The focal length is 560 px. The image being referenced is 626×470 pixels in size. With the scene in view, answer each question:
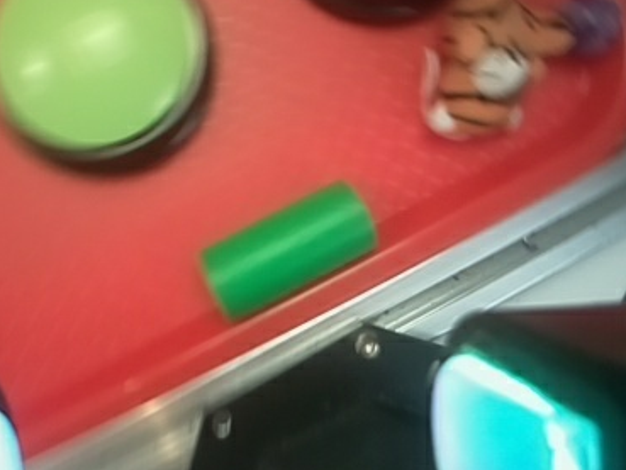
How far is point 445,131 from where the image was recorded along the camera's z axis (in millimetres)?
221

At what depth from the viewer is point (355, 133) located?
8.98 inches

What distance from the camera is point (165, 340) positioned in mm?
213

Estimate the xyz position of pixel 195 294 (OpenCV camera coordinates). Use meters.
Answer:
(-0.045, 0.023, 0.217)

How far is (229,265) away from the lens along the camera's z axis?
193 mm

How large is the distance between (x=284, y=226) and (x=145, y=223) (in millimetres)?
57

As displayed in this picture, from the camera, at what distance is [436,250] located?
0.220m

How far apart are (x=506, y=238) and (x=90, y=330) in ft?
0.540

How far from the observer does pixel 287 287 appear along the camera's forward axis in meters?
0.200

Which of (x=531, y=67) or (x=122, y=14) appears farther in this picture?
(x=531, y=67)

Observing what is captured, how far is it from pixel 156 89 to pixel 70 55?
0.104 ft

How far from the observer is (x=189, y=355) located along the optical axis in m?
0.205

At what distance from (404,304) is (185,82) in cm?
11.6

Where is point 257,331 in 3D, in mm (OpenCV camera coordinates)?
(-20, 36, 208)

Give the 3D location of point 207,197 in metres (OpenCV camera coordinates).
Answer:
(-0.041, -0.014, 0.217)

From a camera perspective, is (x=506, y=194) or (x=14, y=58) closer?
(x=14, y=58)

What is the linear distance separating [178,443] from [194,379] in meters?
0.026

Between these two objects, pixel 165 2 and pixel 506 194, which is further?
pixel 506 194

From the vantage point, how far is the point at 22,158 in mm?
204

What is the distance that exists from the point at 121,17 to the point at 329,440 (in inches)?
6.32

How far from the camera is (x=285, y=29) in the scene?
22.2 centimetres
